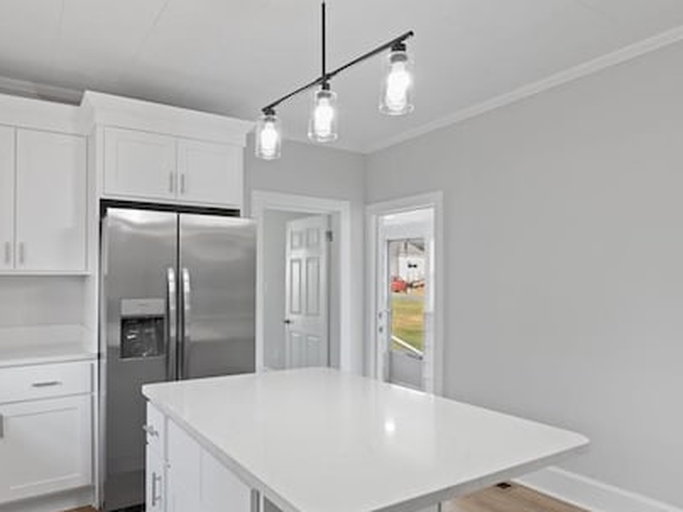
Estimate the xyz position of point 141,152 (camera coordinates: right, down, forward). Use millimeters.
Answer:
(-1222, -621, 2947)

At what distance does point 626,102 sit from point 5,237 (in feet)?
11.7

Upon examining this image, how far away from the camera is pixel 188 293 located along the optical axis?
2.86 meters

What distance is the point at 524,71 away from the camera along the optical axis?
314 cm

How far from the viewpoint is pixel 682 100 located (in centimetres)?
274

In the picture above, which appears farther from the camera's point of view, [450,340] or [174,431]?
[450,340]

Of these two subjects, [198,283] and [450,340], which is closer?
[198,283]

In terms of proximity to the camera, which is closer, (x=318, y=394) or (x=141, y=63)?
(x=318, y=394)

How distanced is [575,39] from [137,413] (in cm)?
310

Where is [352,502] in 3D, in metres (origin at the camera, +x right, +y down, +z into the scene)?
(0.02, 0.51, 1.01)

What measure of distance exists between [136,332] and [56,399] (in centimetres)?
56

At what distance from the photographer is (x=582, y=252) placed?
122 inches

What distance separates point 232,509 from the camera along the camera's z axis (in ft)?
4.37

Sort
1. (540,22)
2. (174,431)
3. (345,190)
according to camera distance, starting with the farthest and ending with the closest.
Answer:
1. (345,190)
2. (540,22)
3. (174,431)

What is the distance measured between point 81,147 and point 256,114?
1.29 m

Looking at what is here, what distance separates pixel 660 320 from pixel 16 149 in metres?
3.67

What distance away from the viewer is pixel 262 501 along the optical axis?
1.22 m

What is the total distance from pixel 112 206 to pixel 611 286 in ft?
9.56

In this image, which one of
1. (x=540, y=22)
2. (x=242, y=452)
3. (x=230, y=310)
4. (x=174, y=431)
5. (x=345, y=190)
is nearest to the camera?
(x=242, y=452)

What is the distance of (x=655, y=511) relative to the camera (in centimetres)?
272

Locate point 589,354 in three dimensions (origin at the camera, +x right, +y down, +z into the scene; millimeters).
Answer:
(1422, 578, 3037)

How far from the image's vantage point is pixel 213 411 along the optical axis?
1.62 metres

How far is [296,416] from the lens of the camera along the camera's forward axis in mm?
1610
